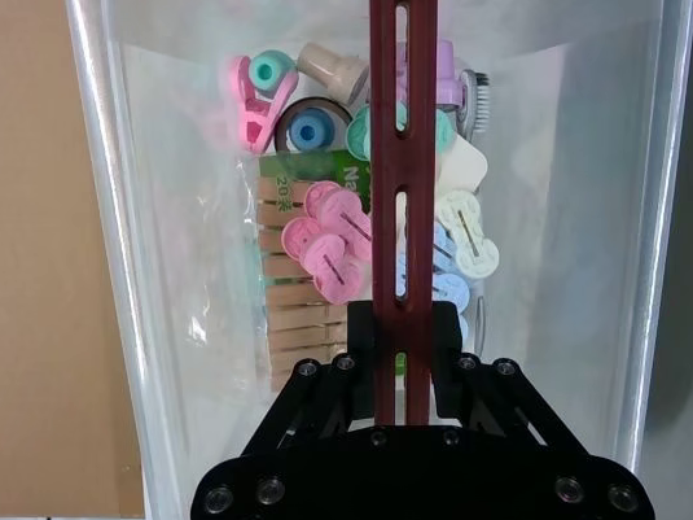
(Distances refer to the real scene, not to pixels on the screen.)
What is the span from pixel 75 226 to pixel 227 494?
14.25 inches

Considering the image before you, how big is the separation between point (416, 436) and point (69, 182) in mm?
377

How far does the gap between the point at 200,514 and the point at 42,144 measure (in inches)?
14.86

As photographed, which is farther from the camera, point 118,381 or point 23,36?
point 118,381

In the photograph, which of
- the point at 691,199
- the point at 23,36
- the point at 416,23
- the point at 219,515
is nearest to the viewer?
the point at 219,515

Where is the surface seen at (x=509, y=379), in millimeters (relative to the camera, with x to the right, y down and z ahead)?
(48, 35, 145)

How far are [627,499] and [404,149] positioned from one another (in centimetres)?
10.6

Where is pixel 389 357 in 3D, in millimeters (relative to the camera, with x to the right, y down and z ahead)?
(14, 32, 165)

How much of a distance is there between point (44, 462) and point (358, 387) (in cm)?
42.9

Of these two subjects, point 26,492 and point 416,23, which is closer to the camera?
point 416,23

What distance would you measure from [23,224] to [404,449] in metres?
0.40

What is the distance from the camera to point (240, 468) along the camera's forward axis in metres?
0.12

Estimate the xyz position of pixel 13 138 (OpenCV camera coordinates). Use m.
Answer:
(-0.251, -0.092, 0.392)

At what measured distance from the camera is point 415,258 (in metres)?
0.16

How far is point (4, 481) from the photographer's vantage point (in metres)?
0.46

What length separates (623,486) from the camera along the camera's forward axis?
106 mm

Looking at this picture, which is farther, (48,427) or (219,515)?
(48,427)

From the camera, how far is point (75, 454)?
0.46 metres

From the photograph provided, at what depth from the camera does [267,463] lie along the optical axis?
11.6cm

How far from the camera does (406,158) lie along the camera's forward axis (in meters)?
0.15

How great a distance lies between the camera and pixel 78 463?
457 millimetres

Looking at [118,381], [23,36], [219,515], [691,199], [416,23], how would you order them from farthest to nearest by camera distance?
1. [691,199]
2. [118,381]
3. [23,36]
4. [416,23]
5. [219,515]

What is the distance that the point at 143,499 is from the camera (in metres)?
0.47
